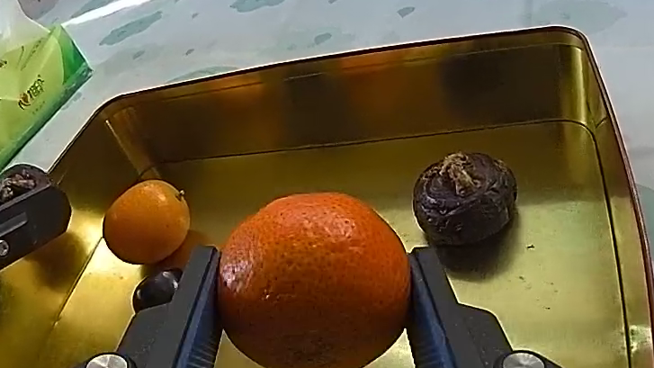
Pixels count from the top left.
With two side-by-side cameras at this spot, which would have the bigger pixel offset between views: the dark round fruit @ (463, 197) or the big orange @ (314, 282)? The big orange.
Comparing closeness to the camera, which of these claims is accurate: the big orange @ (314, 282) is nearer or the smaller orange fruit @ (144, 225) is nearer? The big orange is nearer.
Which way must the camera pan, left or right, for the dark round fruit @ (463, 197) to arrive at the middle of the frame? Right.
Which of the big orange @ (314, 282) or the dark round fruit @ (463, 197) would a right-to-left scan of the image pass over second? The big orange.
Of the two ends of the x-interval covering the smaller orange fruit @ (144, 225) and the big orange @ (314, 282), which, right or left, is set by the smaller orange fruit @ (144, 225)? Left.
